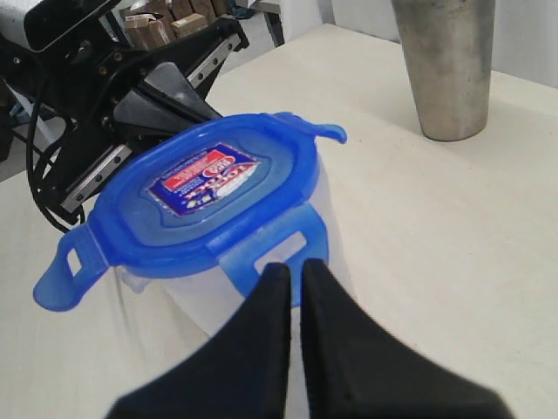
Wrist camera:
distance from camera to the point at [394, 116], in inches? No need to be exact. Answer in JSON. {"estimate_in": 19}
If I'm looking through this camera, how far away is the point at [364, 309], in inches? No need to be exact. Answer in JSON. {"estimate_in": 12}
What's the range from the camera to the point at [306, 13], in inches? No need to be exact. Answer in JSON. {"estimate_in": 30}
